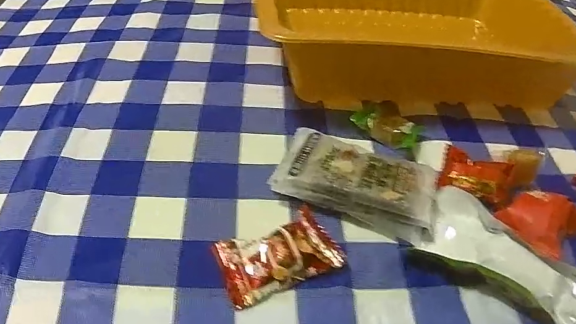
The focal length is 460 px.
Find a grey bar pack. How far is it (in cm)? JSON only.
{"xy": [360, 183], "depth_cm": 23.6}
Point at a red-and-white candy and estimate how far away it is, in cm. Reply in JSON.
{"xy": [280, 256], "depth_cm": 20.8}
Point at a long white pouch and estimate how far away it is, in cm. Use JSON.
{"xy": [521, 269], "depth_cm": 21.1}
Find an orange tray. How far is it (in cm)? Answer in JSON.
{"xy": [427, 77], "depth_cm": 30.0}
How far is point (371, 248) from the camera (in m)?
0.24
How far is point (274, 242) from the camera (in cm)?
21.1
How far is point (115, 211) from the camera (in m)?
0.22
